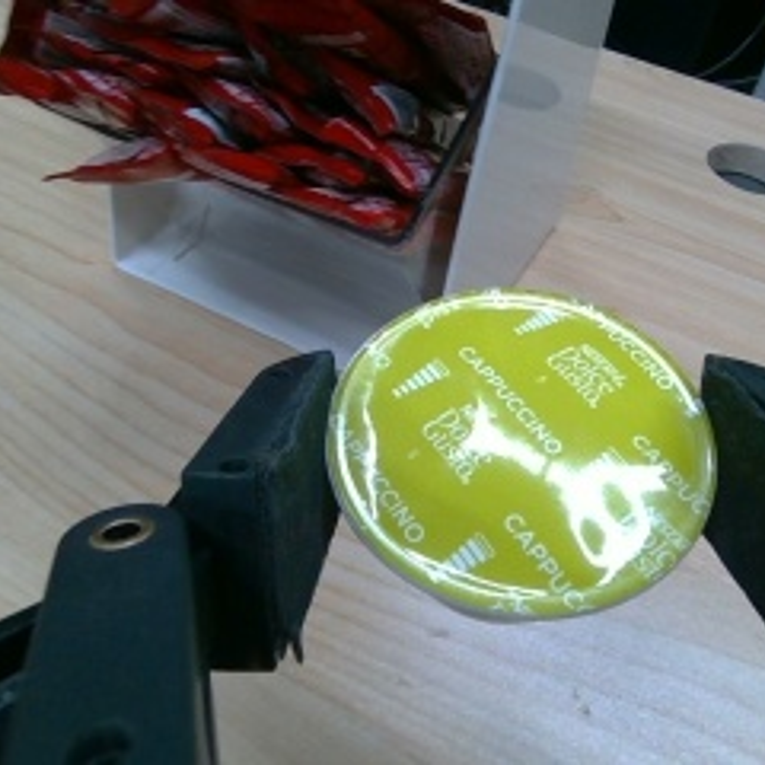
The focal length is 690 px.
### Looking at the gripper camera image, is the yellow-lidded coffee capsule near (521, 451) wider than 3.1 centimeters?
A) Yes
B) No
A)

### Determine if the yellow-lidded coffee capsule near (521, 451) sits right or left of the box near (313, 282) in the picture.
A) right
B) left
A)

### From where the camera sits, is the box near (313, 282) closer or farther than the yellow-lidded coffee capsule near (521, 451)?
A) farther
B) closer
A)

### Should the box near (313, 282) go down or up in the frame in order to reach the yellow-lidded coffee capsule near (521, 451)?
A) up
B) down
B)

